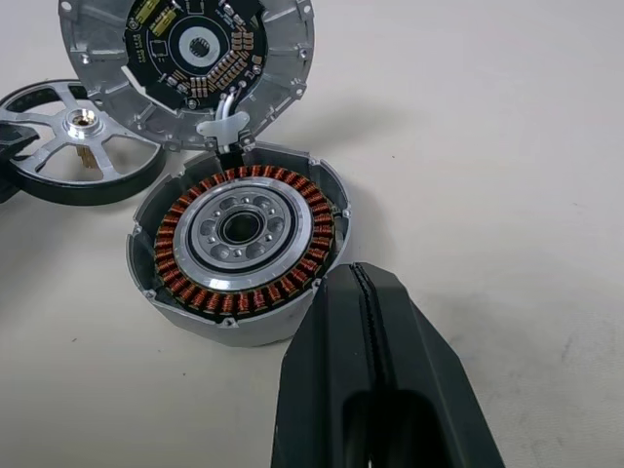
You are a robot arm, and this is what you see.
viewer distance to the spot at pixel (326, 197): 7 in
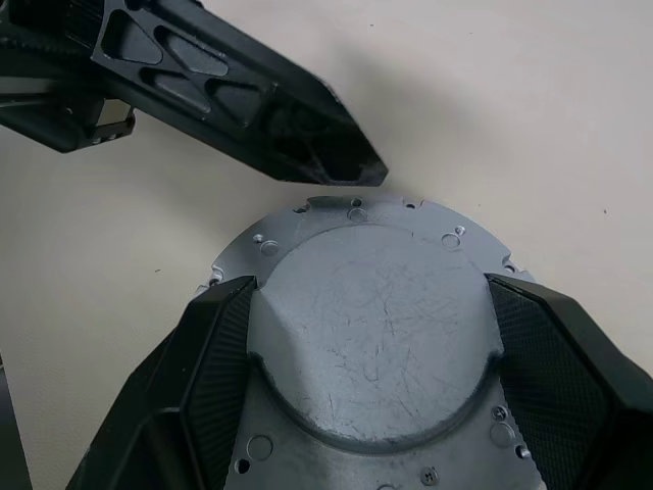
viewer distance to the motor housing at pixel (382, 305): 4 in
